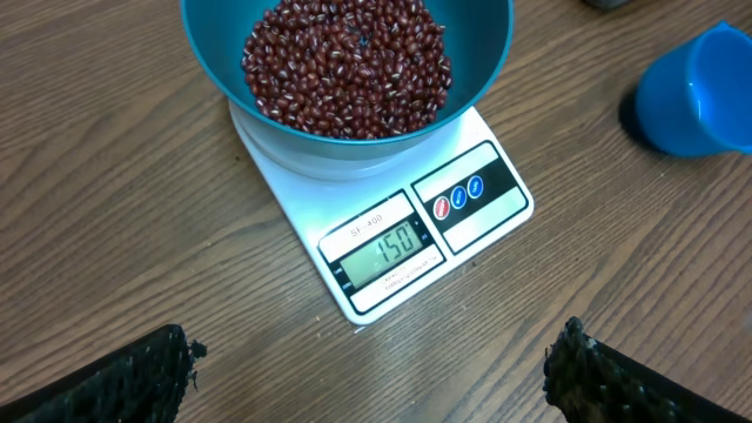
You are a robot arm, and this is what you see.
Input: Sideways move to line up with the display seen at (397,244), please. Reply in plain English.
Output: The TCP must translate sideways to align with the display seen at (397,244), by 1.3 cm right.
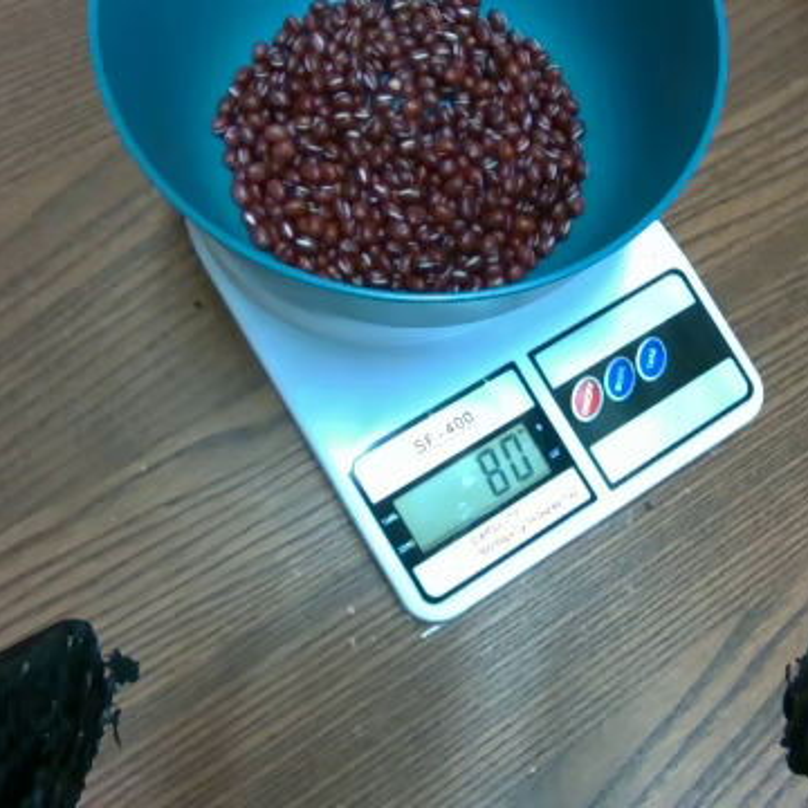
Input: Sideways move to line up with the bowl seen at (638,48), please. Reply in plain English.
Output: The TCP must translate sideways to align with the bowl seen at (638,48), by 5.5 cm right.
